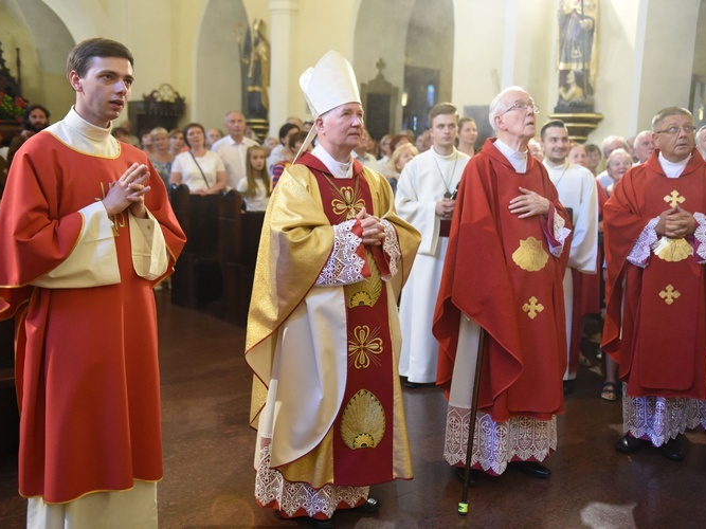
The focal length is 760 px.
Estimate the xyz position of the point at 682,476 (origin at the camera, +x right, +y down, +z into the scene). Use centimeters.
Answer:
(175, 113, 401)

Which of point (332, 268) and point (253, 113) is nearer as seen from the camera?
point (332, 268)

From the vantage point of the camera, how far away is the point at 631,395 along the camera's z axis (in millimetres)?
4313

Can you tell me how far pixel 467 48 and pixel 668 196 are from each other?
7088mm

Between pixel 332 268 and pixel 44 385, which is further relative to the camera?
pixel 332 268

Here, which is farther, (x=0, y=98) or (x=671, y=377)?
(x=0, y=98)

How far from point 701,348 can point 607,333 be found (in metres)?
0.54

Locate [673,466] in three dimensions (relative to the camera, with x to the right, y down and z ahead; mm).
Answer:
(1768, 1112, 4154)

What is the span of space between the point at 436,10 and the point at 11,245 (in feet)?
38.5

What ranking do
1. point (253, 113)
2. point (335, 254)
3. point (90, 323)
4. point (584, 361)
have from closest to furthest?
point (90, 323) < point (335, 254) < point (584, 361) < point (253, 113)

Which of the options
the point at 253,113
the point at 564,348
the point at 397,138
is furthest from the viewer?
the point at 253,113

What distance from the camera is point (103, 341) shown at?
8.75 ft

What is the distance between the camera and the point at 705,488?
385cm

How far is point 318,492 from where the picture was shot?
329cm

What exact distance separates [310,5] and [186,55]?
13.7 feet

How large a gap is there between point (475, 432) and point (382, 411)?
2.43 feet

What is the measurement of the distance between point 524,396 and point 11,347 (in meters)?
2.72

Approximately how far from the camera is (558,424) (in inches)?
188

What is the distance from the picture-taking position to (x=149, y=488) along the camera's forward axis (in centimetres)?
289

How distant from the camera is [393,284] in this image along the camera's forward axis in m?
3.54

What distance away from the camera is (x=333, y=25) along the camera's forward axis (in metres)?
13.3

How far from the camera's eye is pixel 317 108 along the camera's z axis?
10.8ft

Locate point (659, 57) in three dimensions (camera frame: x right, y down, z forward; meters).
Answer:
(3.67, -2.48, 9.02)
